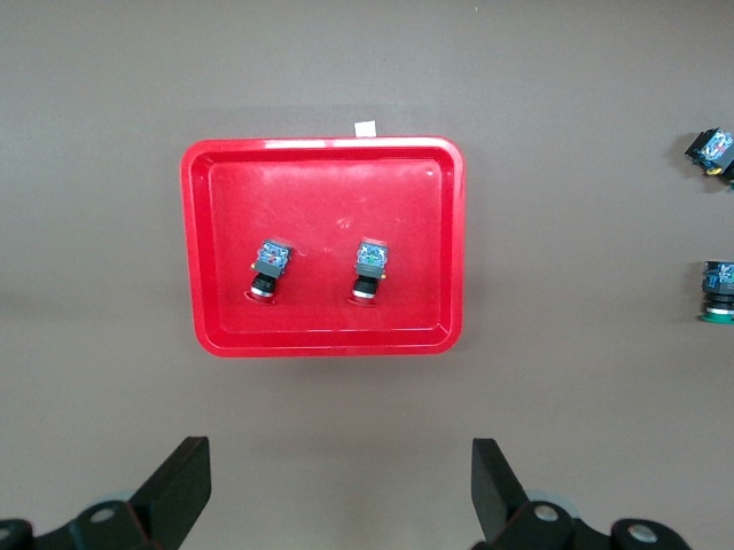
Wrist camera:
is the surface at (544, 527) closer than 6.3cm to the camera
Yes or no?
No

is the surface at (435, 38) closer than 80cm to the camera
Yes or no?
Yes

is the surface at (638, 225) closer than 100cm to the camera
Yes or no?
Yes

